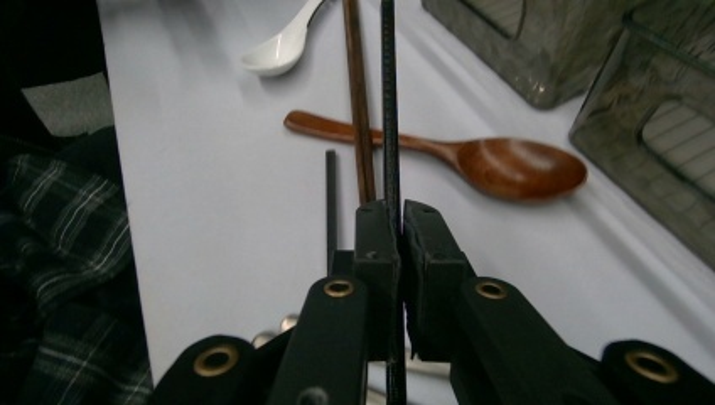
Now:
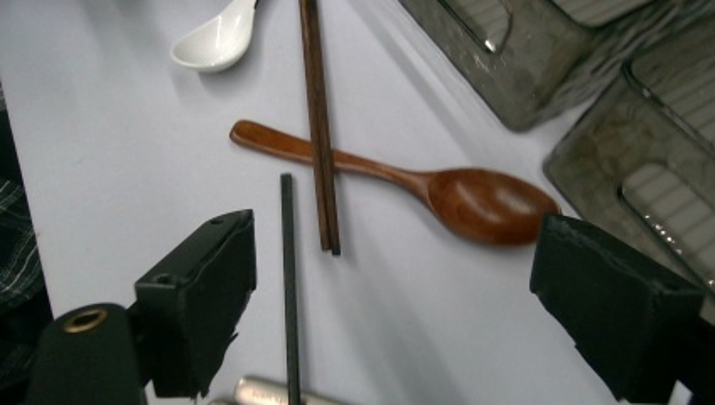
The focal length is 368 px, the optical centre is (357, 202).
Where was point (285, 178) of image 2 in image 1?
[330, 154]
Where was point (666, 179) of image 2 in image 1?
[680, 113]
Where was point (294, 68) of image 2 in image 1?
[339, 71]
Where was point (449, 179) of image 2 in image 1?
[477, 148]
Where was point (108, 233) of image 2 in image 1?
[181, 202]
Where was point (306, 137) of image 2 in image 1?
[348, 121]
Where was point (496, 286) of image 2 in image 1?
[525, 240]
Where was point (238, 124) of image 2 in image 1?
[291, 113]
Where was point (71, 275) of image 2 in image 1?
[151, 234]
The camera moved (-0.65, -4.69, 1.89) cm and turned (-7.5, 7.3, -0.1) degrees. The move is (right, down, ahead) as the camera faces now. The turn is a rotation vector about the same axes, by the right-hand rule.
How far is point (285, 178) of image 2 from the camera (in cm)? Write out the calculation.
Match in image 1: (330, 154)
Lens distortion: small
With the camera's turn undone = (330, 154) rotated by (7.5, -7.3, 0.1) degrees = (281, 102)
Parallax in y = 102 - 178 = -76 px
Pixels from centre = 102 - 202 = -100 px
Depth = (focal length · move down - pixels from centre · move ahead) / parallax = (368 · (-4.69) - (-100) · 1.89) / (-76) = (-1725.92 - (-189)) / (-76) = -1536.92 / (-76) = 20.2 cm
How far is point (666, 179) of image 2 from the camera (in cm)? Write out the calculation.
Match in image 1: (680, 113)
Lens distortion: small
With the camera's turn undone = (680, 113) rotated by (7.5, -7.3, 0.1) degrees = (615, 72)
Parallax in y = 72 - 179 = -107 px
Pixels from centre = 72 - 202 = -130 px
Depth = (focal length · move down - pixels from centre · move ahead) / parallax = (368 · (-4.69) - (-130) · 1.89) / (-107) = (-1725.92 - (-245.7)) / (-107) = -1480.22 / (-107) = 13.8 cm
